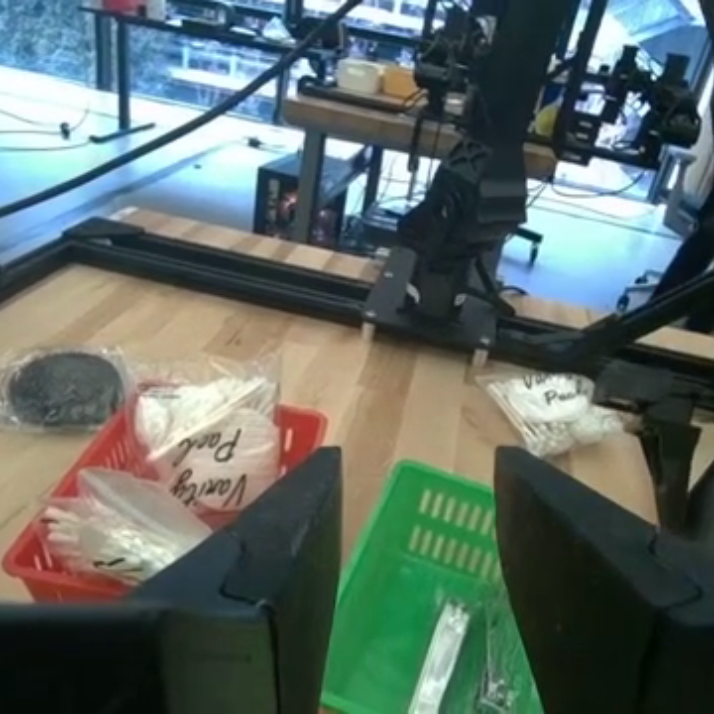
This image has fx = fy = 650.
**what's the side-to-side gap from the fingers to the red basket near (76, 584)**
126 mm left

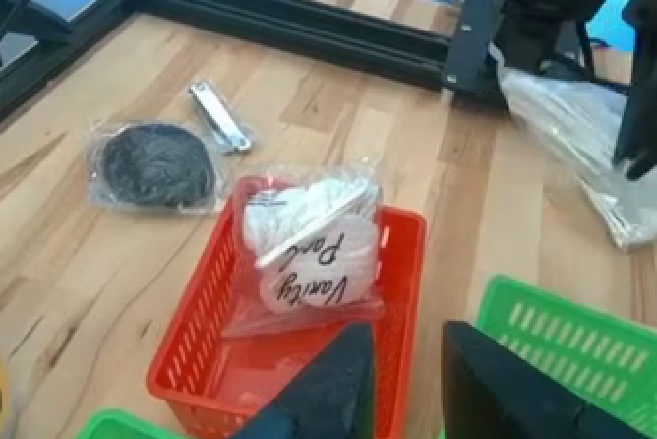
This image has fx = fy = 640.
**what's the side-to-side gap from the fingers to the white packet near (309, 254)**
38 mm left

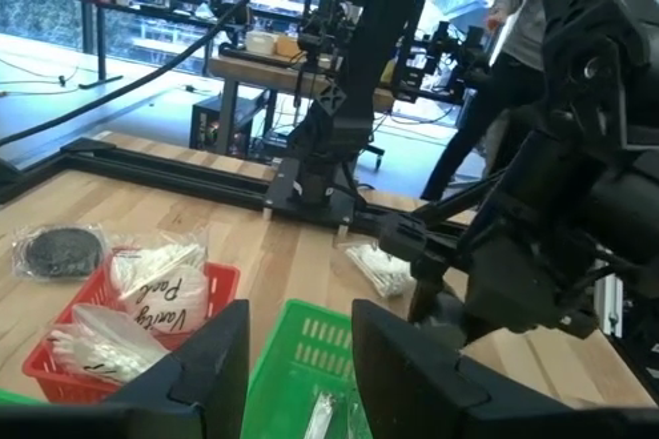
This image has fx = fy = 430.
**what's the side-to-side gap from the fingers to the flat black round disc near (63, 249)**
225 mm left

